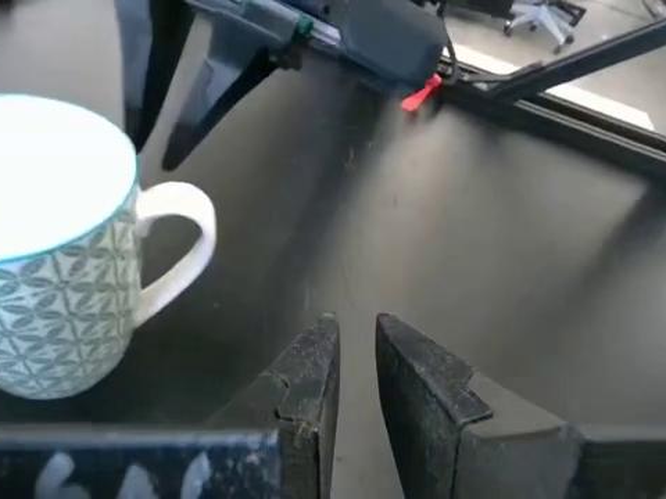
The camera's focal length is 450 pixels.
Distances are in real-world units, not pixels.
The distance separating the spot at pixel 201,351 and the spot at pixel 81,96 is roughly 0.250m.
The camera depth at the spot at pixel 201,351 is 0.226m.
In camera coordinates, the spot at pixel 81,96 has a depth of 0.348m.
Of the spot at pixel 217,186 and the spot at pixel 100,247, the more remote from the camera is the spot at pixel 217,186.
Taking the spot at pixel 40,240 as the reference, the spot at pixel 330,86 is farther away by 0.332m.
